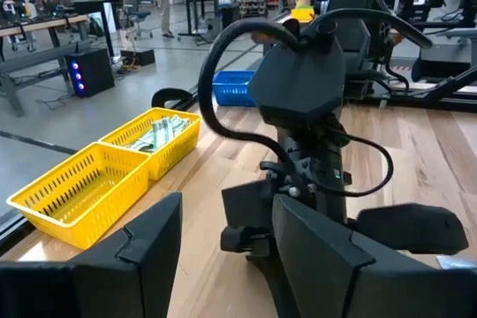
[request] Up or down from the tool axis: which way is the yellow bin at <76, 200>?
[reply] down
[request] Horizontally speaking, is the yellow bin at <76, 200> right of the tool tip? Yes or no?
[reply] no
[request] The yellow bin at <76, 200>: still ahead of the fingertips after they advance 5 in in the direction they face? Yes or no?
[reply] yes
